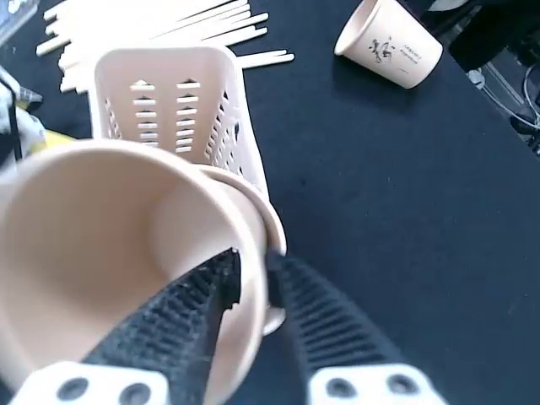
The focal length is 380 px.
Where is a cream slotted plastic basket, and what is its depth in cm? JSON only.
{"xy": [164, 80], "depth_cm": 21.5}
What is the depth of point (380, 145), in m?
0.374
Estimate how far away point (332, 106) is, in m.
0.365
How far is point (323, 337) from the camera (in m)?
0.092
